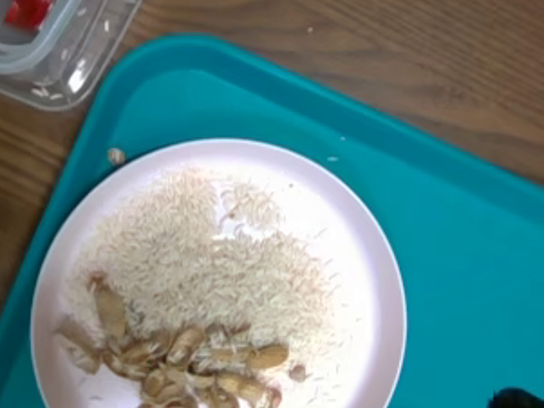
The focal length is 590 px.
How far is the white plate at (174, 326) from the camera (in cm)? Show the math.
Actual size ≈ 18.7 cm
Opposite edges: (31, 326), (405, 326)
Size in the image = 405 − 31 = 374 px
Depth = focal length × actual size / size in the image = 590 × 18.7 / 374 = 29.5 cm
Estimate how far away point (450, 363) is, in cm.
32.3
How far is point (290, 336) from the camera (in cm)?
30.0
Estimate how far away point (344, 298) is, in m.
0.31
